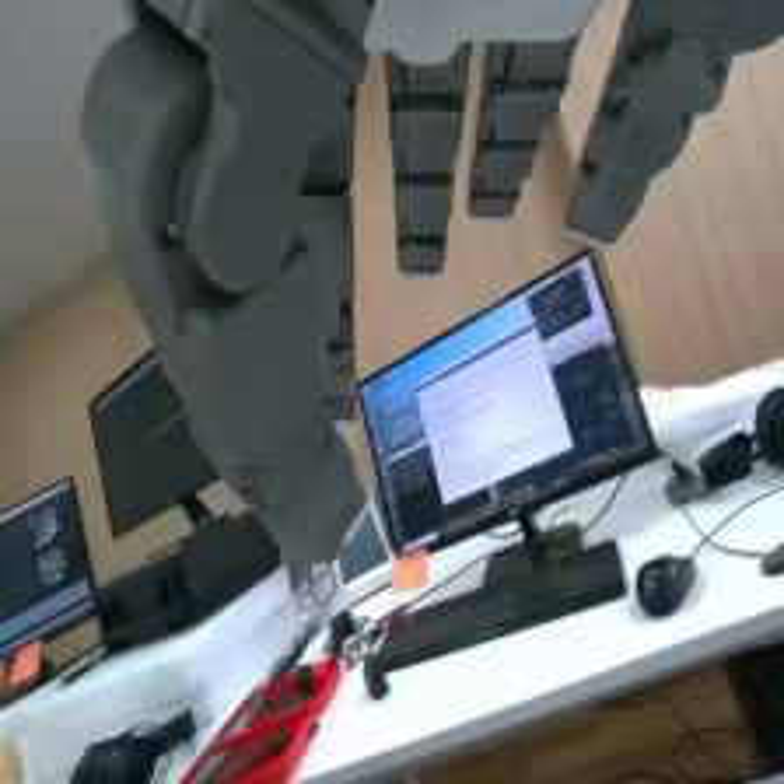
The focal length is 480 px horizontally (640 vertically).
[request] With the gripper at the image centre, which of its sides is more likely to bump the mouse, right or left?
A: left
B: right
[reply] B
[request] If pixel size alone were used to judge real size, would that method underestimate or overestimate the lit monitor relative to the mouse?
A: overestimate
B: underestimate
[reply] B
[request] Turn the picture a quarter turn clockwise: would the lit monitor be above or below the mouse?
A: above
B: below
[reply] A
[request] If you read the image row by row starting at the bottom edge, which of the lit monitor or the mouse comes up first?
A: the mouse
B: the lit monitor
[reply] A
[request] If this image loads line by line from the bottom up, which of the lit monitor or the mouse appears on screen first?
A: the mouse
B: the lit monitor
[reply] A
